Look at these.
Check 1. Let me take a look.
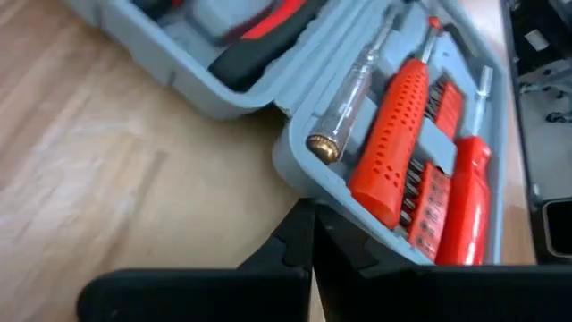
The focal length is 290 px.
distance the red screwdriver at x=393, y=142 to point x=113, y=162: 10.6cm
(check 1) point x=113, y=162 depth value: 9.0cm
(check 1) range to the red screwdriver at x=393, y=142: 12.4cm
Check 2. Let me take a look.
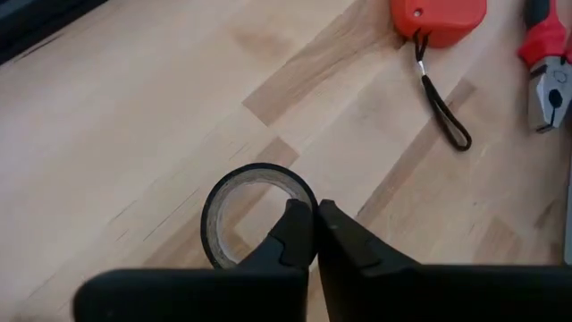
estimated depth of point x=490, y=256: 16.9cm
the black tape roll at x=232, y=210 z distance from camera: 15.1cm
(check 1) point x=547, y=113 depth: 223.2cm
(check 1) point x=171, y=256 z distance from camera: 8.9cm
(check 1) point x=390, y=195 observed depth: 11.1cm
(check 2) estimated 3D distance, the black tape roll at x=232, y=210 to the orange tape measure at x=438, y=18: 17.9cm
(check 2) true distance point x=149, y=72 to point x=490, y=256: 22.7cm
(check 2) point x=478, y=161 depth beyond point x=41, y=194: 4.8cm
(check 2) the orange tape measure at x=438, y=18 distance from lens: 18.8cm
